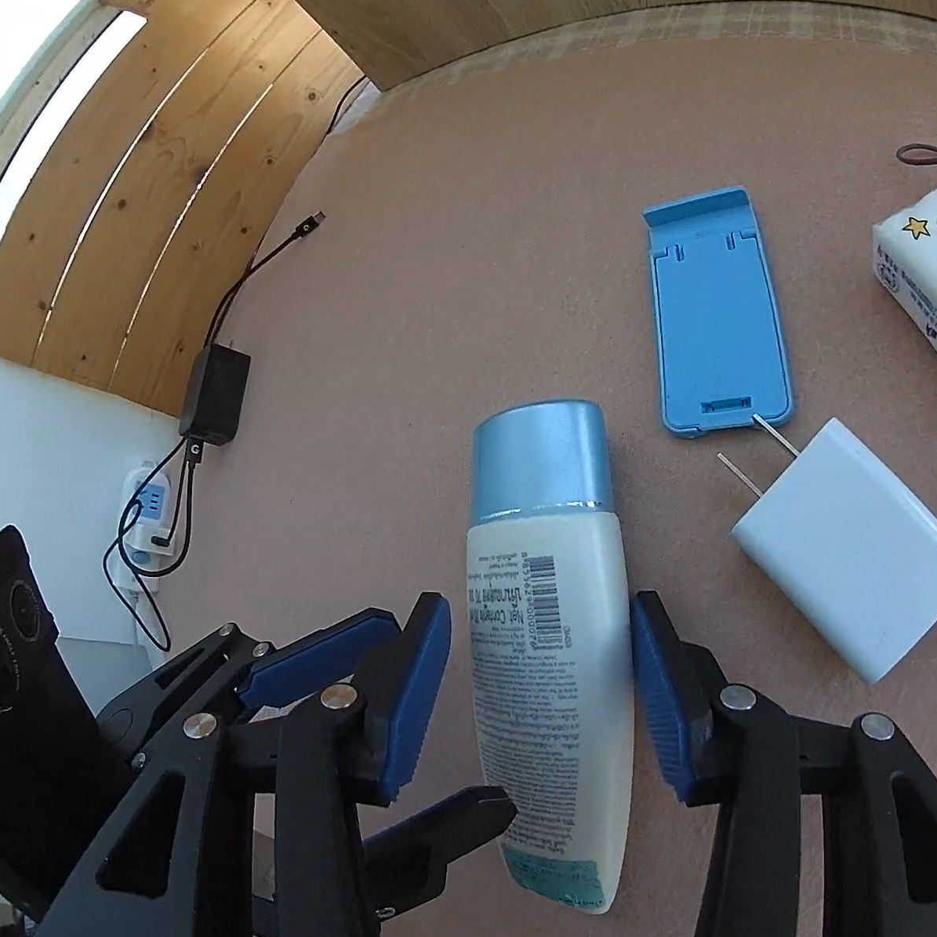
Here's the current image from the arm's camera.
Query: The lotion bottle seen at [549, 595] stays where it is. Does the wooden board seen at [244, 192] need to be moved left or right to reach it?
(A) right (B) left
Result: A
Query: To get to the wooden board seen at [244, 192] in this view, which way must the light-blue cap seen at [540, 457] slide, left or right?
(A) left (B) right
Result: A
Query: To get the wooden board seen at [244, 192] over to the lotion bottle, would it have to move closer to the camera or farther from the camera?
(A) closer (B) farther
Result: A
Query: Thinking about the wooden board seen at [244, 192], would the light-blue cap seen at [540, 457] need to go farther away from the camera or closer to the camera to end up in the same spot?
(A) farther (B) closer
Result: A
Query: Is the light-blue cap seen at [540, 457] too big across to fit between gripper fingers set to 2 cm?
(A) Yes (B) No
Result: A
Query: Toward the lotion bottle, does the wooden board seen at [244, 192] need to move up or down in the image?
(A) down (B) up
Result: A
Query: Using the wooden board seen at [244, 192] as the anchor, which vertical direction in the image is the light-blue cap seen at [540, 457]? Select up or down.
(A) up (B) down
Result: B
